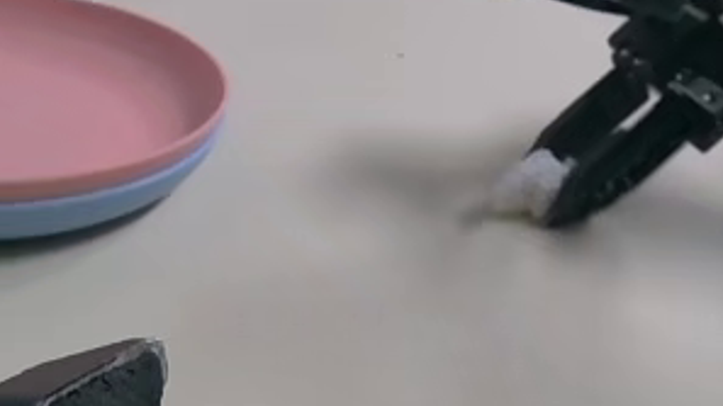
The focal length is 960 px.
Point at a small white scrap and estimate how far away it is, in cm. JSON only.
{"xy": [527, 190], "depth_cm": 40.3}
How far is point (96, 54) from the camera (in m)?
0.443
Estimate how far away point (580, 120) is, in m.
0.403
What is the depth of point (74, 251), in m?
0.330
